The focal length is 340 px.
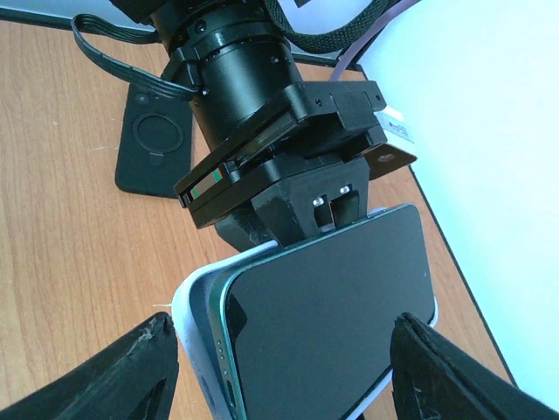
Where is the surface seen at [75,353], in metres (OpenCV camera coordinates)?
(-0.165, 0.118, 0.274)

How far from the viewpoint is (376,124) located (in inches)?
6.30

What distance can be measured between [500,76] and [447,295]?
0.319 m

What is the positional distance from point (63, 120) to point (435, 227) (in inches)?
20.79

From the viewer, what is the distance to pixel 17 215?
297mm

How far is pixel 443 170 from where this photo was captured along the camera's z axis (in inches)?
22.31

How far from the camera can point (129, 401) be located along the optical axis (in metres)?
0.067

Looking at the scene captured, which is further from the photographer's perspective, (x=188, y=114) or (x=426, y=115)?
(x=426, y=115)

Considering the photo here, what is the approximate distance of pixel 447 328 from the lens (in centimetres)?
46.5

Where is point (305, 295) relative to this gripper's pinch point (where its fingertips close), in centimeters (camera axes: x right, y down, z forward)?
(0.8, -0.2, 2.6)

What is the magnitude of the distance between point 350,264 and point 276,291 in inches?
1.77

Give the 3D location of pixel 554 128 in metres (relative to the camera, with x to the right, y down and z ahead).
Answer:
(0.350, -0.102, 0.430)

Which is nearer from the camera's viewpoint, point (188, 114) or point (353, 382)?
point (353, 382)

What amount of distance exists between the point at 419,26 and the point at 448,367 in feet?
2.123

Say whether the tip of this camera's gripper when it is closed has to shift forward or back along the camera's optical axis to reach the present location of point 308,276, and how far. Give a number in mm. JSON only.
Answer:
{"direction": "forward", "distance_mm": 29}

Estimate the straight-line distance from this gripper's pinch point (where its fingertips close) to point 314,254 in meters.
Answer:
0.038

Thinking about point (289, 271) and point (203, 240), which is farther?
point (203, 240)

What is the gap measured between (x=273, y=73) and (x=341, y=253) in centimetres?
8.4

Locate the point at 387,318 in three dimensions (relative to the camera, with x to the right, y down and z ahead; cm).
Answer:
(5.2, 5.3, 16.2)

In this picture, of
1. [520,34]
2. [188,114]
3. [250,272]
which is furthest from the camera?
[520,34]

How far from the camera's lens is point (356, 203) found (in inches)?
6.61

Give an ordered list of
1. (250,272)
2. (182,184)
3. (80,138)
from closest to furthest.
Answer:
1. (250,272)
2. (182,184)
3. (80,138)

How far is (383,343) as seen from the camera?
15.7cm

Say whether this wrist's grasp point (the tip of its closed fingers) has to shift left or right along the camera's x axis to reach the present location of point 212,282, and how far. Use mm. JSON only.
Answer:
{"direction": "left", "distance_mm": 24}

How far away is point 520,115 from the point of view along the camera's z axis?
1.512 ft

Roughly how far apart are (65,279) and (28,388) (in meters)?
0.083

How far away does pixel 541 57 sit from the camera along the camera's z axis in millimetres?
433
